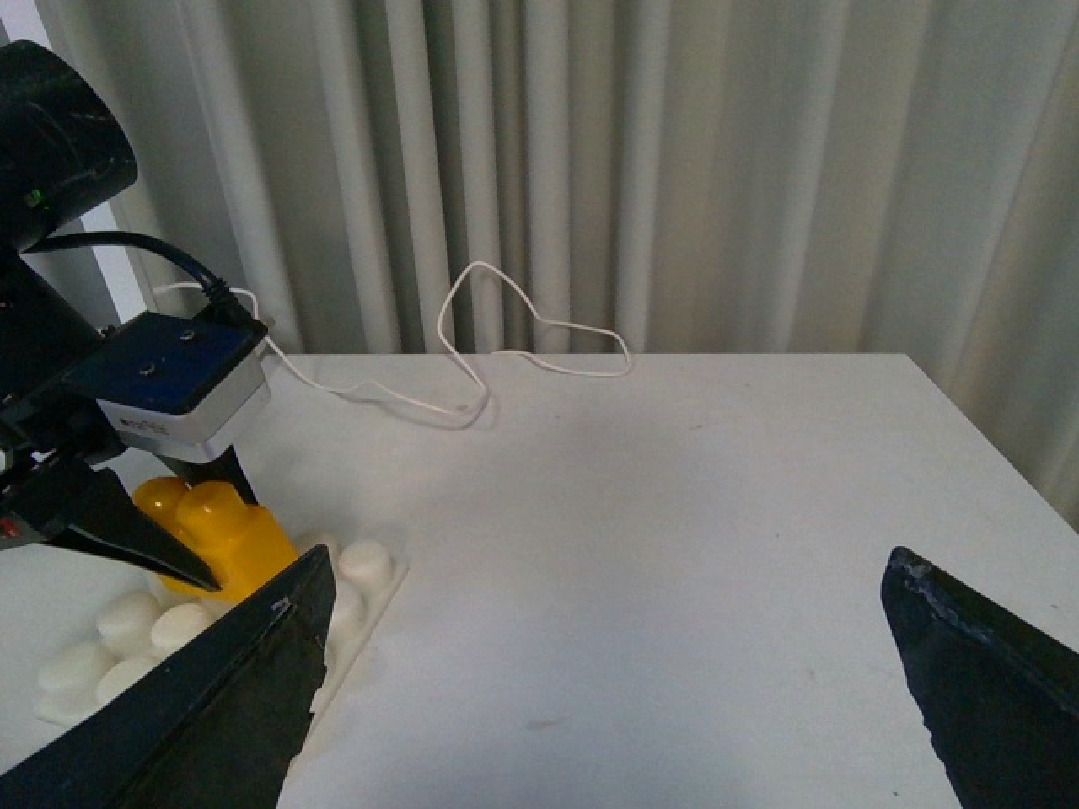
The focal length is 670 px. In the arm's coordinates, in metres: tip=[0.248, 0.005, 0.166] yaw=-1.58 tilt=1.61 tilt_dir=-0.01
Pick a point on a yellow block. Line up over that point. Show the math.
Yellow block: pixel (220, 523)
Going straight down, the gripper lands: below the image
Error right in the image ≈ -0.147 m
Error up in the image ≈ 0.148 m
Image right, in the arm's axes = (cos(yaw), sin(yaw)) = (cos(-1.58), sin(-1.58)) = (-0.009, -1.000)
Image up, in the arm's axes = (-sin(yaw), cos(yaw)) = (1.000, -0.009)
Move = error right * image right + error up * image up = -0.147 * (-0.009, -1.000) + 0.148 * (1.000, -0.009) = (0.149, 0.146) m
Target = tip + move = (0.248, 0.005) + (0.149, 0.146) = (0.397, 0.151) m
Distance to move = sqrt(0.149^2 + 0.146^2) = 0.209 m
Lined up to begin with (within 0.02 m)? 0.209 >= 0.02, so no
